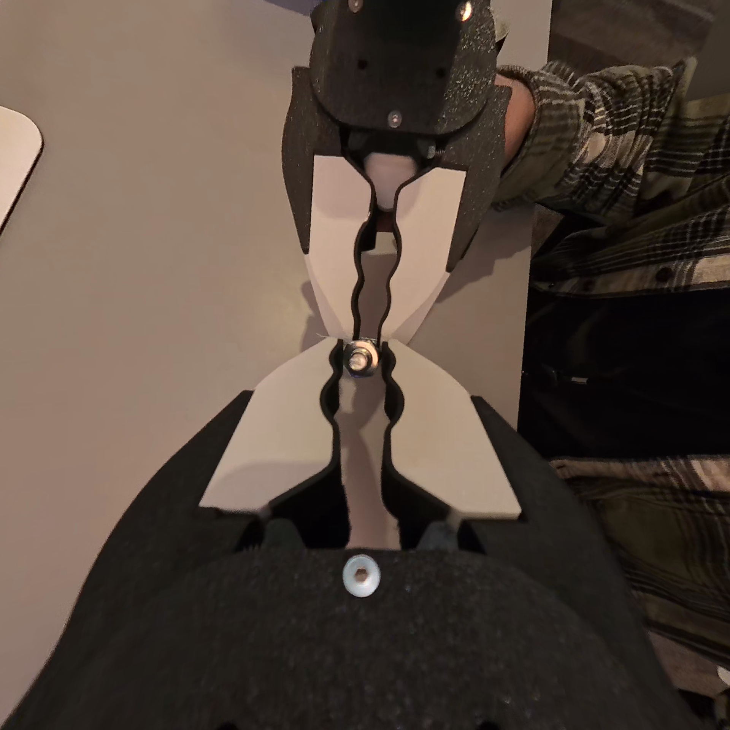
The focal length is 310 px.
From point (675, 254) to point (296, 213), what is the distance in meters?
0.318

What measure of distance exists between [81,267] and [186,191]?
0.387ft

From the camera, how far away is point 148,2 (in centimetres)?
31.8

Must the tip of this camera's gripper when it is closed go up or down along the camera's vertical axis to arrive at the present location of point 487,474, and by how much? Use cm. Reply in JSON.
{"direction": "down", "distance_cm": 3.5}

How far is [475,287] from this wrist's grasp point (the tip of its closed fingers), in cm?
24.6

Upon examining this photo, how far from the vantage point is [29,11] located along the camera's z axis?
0.972 ft

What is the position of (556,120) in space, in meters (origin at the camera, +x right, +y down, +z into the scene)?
(0.125, -0.160, 0.200)

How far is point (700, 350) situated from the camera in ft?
0.744

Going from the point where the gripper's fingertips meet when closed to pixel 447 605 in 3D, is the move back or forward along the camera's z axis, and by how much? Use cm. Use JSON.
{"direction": "back", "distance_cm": 9.7}

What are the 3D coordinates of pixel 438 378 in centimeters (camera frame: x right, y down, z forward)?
(2.4, 0.5, 10.2)

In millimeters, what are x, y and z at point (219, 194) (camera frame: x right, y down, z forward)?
(-146, -170, 306)

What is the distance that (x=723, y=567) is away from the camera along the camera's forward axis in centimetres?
19.5

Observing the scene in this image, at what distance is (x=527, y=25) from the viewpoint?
1.321 ft

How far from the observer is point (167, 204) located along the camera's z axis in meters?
0.296

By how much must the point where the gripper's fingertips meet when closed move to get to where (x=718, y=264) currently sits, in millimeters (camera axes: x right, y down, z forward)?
(262, -64, 83)

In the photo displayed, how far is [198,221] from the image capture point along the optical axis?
0.299 meters

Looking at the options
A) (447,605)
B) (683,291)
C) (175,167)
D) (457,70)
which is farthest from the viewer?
(175,167)

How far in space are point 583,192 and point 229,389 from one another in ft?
1.430

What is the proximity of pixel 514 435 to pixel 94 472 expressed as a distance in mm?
328

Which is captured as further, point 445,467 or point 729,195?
point 729,195

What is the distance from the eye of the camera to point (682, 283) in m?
0.246

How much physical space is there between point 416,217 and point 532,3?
1.774 ft

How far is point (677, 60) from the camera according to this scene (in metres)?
1.519

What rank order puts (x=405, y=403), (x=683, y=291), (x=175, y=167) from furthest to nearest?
(x=175, y=167) → (x=683, y=291) → (x=405, y=403)

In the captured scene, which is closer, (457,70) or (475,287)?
(457,70)

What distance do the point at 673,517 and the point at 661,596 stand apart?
7.3cm

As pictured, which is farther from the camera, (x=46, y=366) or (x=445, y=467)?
(x=46, y=366)
